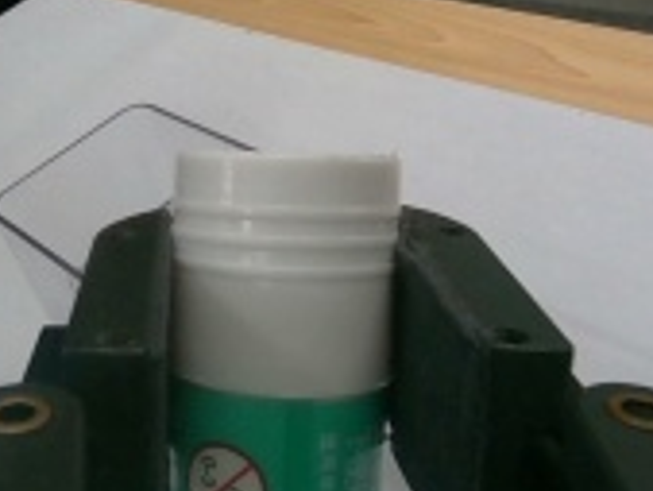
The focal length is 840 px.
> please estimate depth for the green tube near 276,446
about 9 centimetres
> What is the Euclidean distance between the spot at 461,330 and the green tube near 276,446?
about 2 centimetres
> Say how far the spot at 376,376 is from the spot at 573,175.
about 28 centimetres
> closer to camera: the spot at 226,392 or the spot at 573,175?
the spot at 226,392
